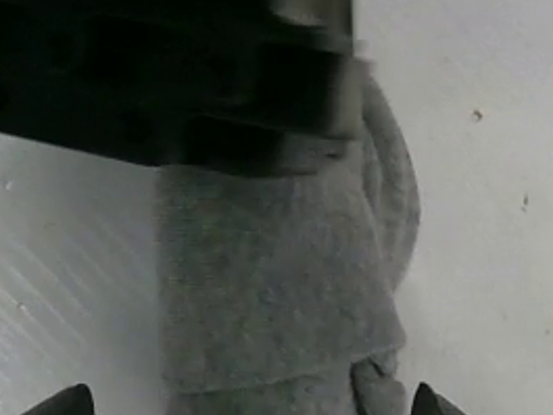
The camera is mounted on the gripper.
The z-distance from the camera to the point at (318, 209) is 16 centimeters.
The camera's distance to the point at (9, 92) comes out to 10 centimeters.
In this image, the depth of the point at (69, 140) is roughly 10 centimeters.
